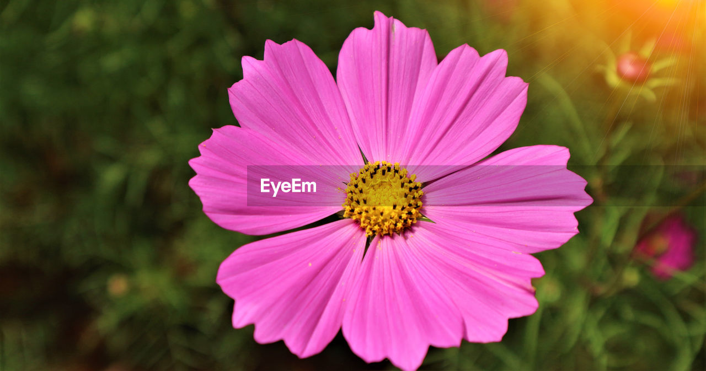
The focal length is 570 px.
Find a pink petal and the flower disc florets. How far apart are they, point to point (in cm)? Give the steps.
Pink petal: at (511, 199), depth ≈ 10.7 cm
Flower disc florets: at (383, 198), depth ≈ 11.5 cm
Offset in the image plane ≈ 2.3 cm
Depth offset = 11.5 - 10.7 = 0.8 cm
Total distance = sqrt(offset in the image plane^2 + depth offset^2) = sqrt(2.3^2 + 0.8^2) = 2.4 cm
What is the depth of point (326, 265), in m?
0.106
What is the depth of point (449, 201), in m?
0.116
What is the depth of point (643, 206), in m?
0.172
